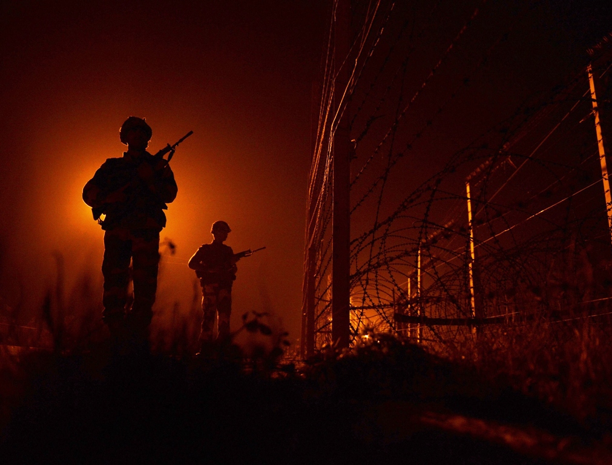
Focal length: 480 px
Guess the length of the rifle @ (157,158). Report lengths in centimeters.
~102.1 centimeters.
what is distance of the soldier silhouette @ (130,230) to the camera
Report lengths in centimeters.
~348.9 centimeters.
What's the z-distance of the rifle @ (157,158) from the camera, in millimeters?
~3827 millimeters.
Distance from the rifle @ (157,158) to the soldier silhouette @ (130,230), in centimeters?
~67.0 centimeters.
